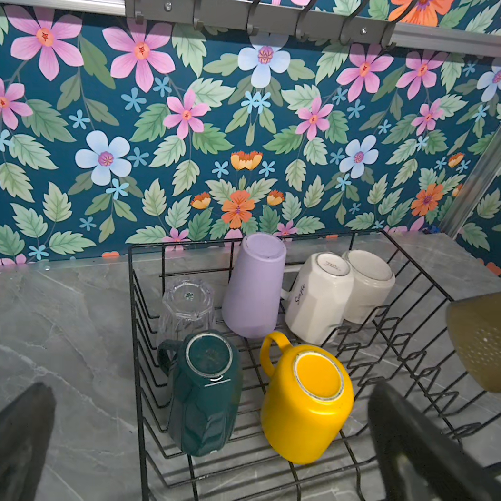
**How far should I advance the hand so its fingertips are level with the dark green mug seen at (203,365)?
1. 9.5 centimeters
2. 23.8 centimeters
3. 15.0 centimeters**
3

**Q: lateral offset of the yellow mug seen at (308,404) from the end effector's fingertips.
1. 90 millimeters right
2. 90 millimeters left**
1

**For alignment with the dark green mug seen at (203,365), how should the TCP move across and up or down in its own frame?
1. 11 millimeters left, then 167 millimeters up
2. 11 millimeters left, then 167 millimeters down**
2

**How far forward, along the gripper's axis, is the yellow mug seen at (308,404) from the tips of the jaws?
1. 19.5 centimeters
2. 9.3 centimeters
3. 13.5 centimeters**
3

